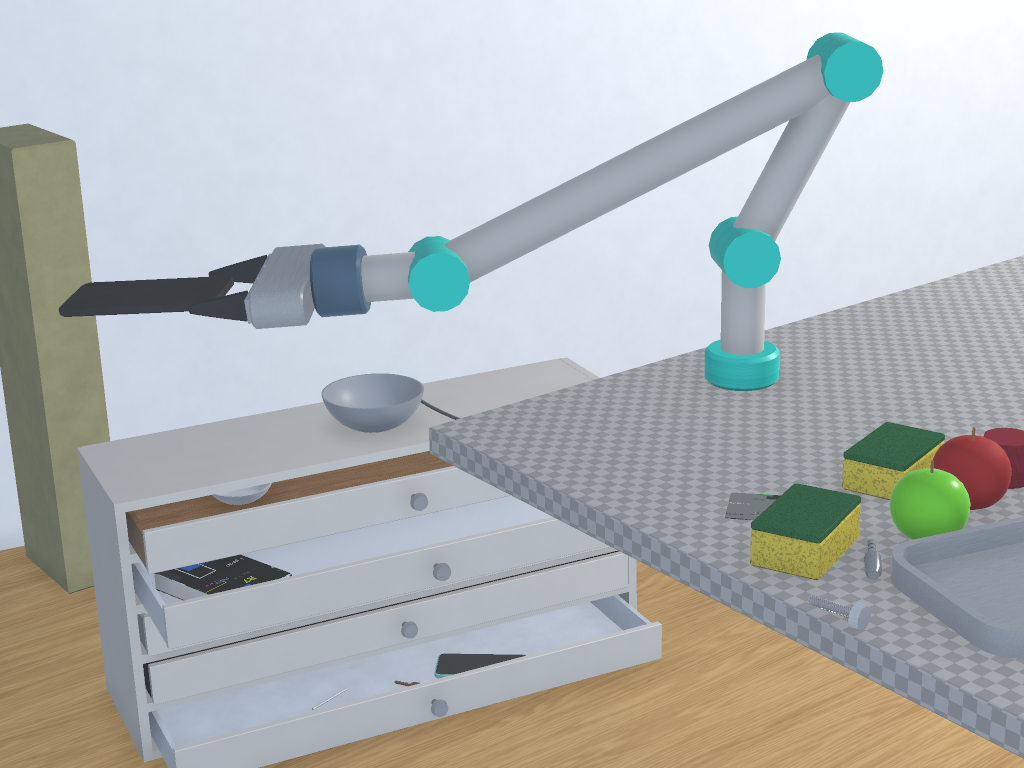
**Question:** depth from camera for the plug at pixel (872,561)
**Answer:** 1.32m.

**Question:** At what distance from the camera does the phone at pixel (143,296) appear?
**Answer:** 1.65m.

**Question:** distance from camera to the sponge at pixel (888,458)?
**Answer:** 1.46m.

